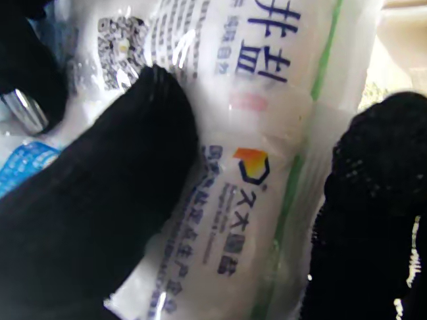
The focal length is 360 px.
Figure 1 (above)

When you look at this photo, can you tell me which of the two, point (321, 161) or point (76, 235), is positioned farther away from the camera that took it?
Point (321, 161) sits farther back.

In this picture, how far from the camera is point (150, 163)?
It's roughly 8.1 centimetres from the lens.

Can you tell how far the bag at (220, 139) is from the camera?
Maybe 8.8 centimetres.

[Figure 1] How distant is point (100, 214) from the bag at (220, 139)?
My estimate is 3.3 centimetres.

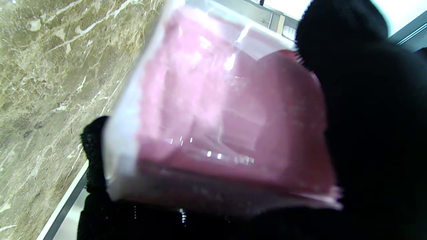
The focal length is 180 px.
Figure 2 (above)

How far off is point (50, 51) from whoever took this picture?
Close to 22.8 centimetres.

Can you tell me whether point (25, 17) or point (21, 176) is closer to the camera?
Looks like point (25, 17).

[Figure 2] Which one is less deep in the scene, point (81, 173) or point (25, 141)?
That's point (25, 141).

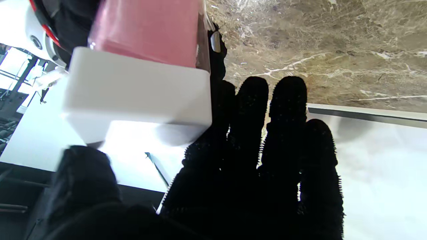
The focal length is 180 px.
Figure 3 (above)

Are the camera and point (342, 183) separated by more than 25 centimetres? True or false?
true

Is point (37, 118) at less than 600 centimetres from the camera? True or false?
true

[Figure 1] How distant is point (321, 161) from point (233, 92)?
Around 2.8 centimetres, point to point.

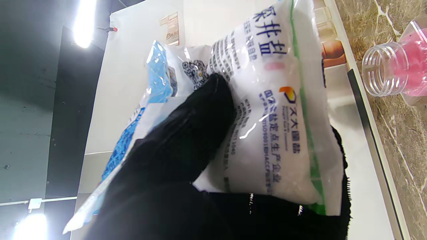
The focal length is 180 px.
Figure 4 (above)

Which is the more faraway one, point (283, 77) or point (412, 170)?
point (412, 170)

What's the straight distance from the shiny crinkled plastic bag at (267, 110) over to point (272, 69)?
Looks like 1.7 centimetres.

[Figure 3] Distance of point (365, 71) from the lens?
About 31.8 centimetres.

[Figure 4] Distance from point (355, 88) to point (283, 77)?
Roughly 61.1 centimetres.

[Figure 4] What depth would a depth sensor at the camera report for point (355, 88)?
Depth: 53.8 centimetres.

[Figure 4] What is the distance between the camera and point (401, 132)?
It's 35.2 centimetres away.

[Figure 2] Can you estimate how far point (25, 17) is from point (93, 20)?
10.2 centimetres

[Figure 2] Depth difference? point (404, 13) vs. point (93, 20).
Just about 122.3 centimetres.

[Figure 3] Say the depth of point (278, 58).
About 39.3 centimetres from the camera.

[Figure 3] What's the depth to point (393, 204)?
Roughly 39.3 centimetres.

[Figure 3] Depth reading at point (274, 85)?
53.5 centimetres.

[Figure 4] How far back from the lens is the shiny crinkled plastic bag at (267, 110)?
It's roughly 7.4 centimetres from the lens.

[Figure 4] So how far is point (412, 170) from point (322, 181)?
That's roughly 42.7 centimetres.

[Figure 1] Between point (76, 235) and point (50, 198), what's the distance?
About 0.9 centimetres apart.

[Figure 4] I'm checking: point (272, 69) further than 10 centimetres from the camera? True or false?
false

